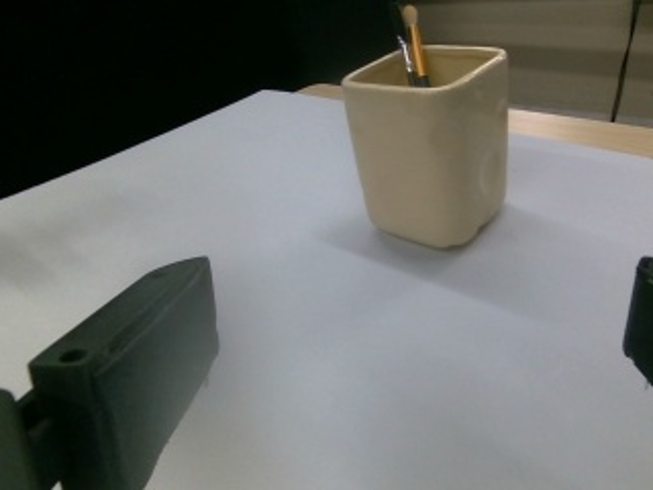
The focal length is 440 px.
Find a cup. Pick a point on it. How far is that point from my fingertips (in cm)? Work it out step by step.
Where the fingertips would meet: at (415, 277), depth ~ 11.2 cm
Cup: at (431, 143), depth ~ 24.3 cm
Forward = object depth - fingertip depth = 24.3 - 11.2 = 13.1 cm
Right of the fingertips ~ 1.9 cm
Down from the fingertips ~ -6.4 cm
Total distance = sqrt(forward**2 + right**2 + down**2) = sqrt(13.1**2 + 1.9**2 + (-6.4)**2) = 14.7 cm
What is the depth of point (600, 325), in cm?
22.6
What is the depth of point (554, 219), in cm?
30.4
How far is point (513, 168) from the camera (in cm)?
36.9
